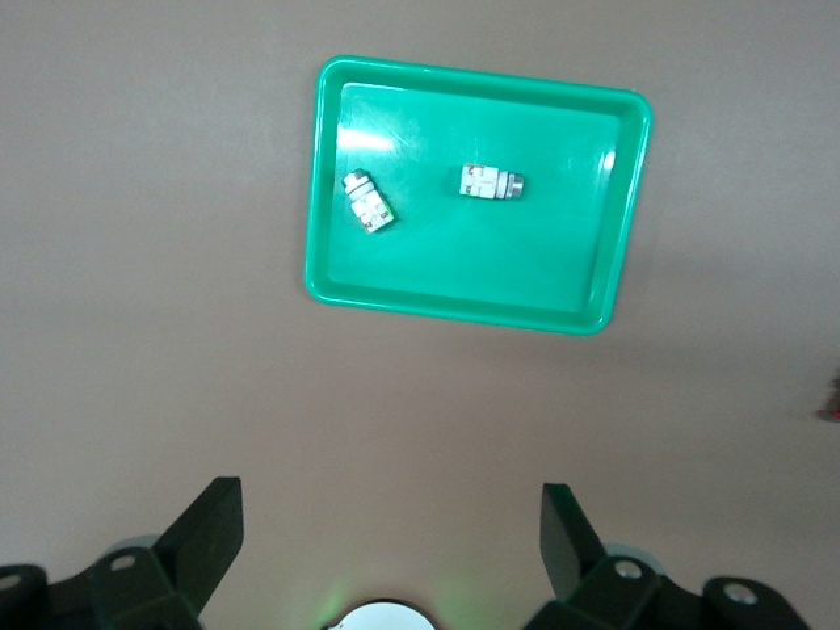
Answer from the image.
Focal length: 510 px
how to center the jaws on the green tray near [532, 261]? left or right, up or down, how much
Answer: 130 millimetres right and 92 millimetres up, roughly.
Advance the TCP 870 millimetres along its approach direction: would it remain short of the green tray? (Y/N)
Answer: N
